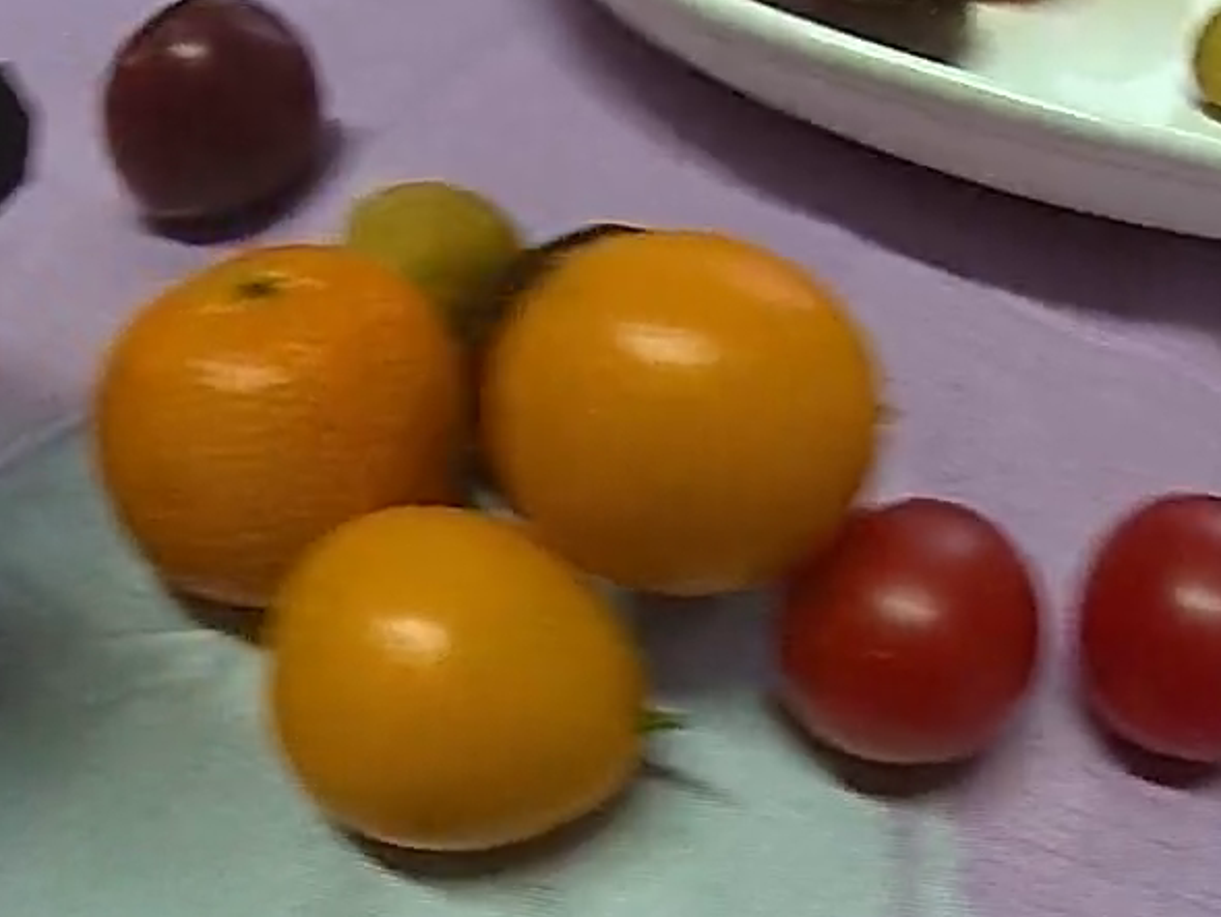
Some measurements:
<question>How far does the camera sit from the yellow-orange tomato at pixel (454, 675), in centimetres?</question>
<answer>Around 11.7 cm.</answer>
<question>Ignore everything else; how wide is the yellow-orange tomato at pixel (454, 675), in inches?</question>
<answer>Maybe 1.5 in.</answer>
